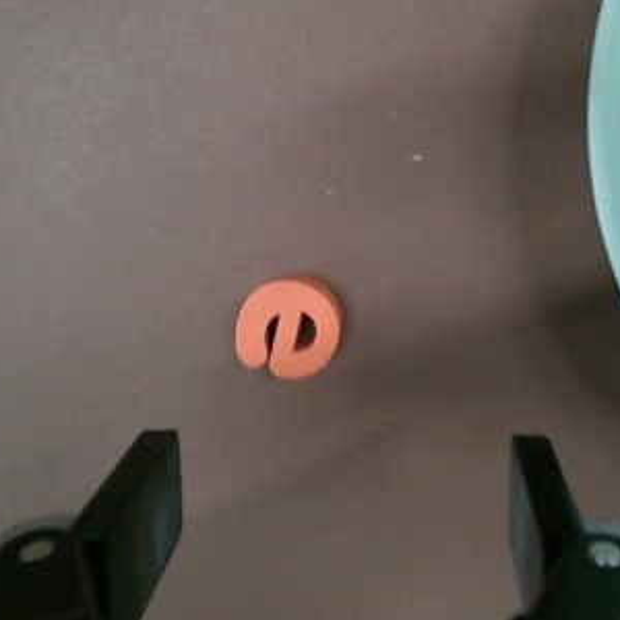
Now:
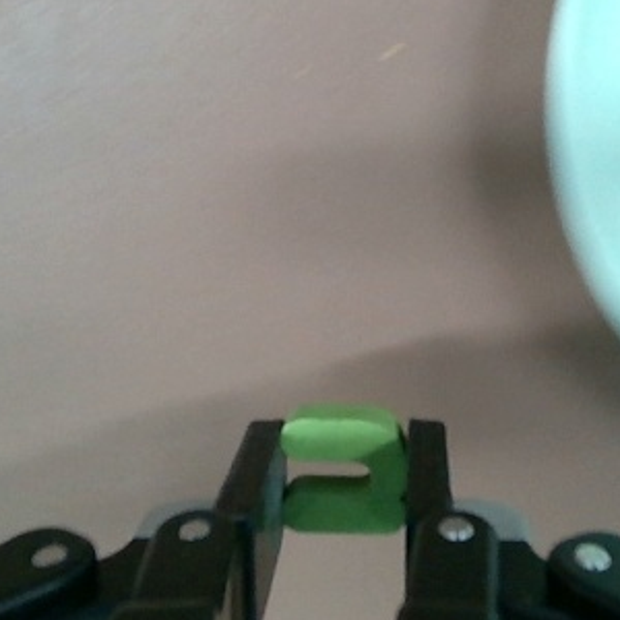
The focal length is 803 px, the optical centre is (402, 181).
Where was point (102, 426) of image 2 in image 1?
[196, 566]
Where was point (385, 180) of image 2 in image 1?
[441, 282]
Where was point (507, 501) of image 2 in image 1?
out of view
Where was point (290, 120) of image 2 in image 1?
[332, 236]
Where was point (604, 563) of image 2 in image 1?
on the gripper
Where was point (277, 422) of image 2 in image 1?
on the gripper
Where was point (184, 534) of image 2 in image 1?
on the gripper
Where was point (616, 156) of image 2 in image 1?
out of view
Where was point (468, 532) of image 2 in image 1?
on the gripper
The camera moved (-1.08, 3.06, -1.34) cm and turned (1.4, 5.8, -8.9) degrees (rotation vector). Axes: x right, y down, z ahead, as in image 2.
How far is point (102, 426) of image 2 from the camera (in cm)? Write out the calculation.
In image 1: (196, 566)
Lens distortion: small
Without the rotation = (196, 566) rotated by (-1.4, -5.8, 8.9) degrees = (42, 560)
Shift in y = 560 - 426 = 134 px
Pixels from centre = 560 - 181 = 379 px
Depth = (focal length * move down - pixels from centre * move ahead) / shift = (803 * 3.06 - 379 * (-1.34)) / 134 = (2457.18 - (-507.86)) / 134 = 2965.04 / 134 = 22.1 cm
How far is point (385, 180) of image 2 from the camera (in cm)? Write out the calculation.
In image 1: (441, 282)
Lens distortion: small
Without the rotation = (441, 282) rotated by (-1.4, -5.8, 8.9) degrees = (342, 301)
Shift in y = 301 - 180 = 121 px
Pixels from centre = 301 - 181 = 120 px
Depth = (focal length * move down - pixels from centre * move ahead) / shift = (803 * 3.06 - 120 * (-1.34)) / 121 = (2457.18 - (-160.8)) / 121 = 2617.98 / 121 = 21.6 cm
